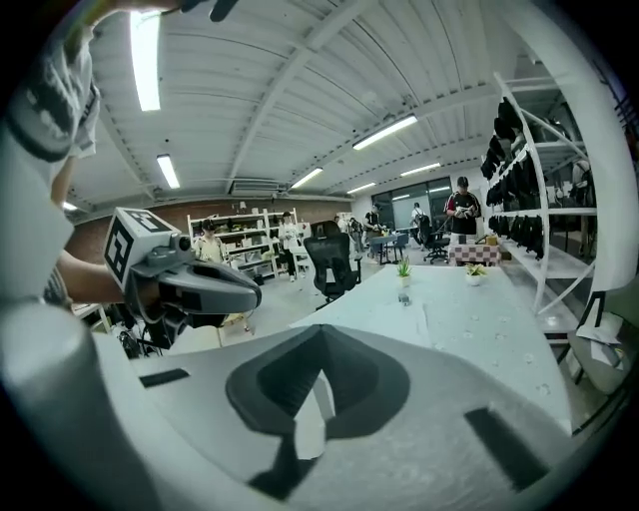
Query: Point column 260, row 275 and point column 420, row 334: which of them is farther from the lens?
Result: Point column 260, row 275
Query: What's the distance from my viewpoint to point column 431, row 302?
Result: Approximately 41 cm
Query: Which is farther out, point column 204, row 187 or point column 309, row 307?
Result: Point column 204, row 187
